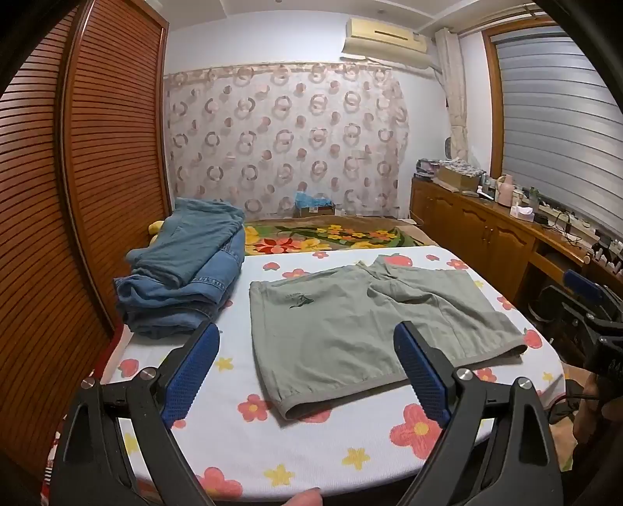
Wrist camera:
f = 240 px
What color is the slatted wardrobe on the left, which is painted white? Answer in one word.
Brown

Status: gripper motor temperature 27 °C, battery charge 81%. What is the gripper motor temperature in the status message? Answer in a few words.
27 °C

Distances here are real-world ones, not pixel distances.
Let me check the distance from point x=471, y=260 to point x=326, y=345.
156.8 centimetres

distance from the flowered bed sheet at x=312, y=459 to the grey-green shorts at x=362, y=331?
18.2 centimetres

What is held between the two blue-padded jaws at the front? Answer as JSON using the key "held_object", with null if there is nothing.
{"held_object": null}

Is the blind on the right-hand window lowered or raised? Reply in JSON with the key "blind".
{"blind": "lowered"}

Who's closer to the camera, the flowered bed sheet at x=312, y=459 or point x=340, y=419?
The flowered bed sheet at x=312, y=459

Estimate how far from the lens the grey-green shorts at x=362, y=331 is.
30.8 centimetres

